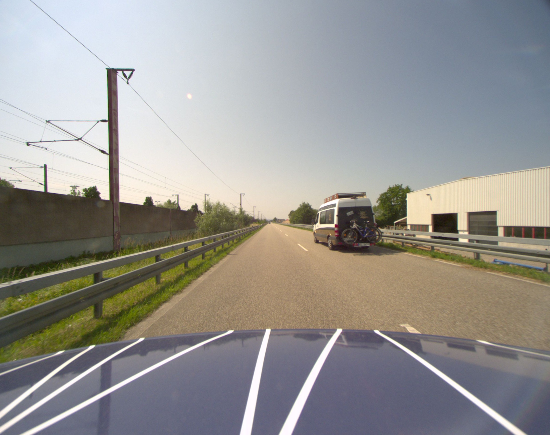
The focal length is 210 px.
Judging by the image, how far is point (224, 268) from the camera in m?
7.78

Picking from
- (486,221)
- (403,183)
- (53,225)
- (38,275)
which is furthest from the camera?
(403,183)

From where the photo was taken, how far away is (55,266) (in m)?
9.15

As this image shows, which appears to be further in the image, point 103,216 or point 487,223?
point 487,223

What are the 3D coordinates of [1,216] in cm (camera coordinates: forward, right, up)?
(746, -1008, 2)

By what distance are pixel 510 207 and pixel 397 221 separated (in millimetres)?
27455

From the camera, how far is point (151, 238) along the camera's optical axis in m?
17.1

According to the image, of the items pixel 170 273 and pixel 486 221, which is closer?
pixel 170 273

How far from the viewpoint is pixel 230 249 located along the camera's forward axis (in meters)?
12.3

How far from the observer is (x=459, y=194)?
101ft

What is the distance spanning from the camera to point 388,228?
782 centimetres

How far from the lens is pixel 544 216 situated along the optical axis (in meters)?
22.0

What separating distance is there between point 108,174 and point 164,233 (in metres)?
7.57

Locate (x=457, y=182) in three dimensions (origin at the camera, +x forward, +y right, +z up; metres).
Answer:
(31.18, 26.08, 4.93)

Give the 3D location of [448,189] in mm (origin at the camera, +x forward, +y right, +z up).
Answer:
(32573, 25988, 4157)

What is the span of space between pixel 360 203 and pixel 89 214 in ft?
45.2

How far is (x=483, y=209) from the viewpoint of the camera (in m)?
27.6

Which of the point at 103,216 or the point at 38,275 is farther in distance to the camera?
the point at 103,216

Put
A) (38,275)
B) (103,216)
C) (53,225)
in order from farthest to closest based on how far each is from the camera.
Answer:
(103,216), (53,225), (38,275)

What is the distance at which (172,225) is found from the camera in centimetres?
2086

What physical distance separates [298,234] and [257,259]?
15.7 meters

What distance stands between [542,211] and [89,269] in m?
37.3

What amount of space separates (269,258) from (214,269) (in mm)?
2734
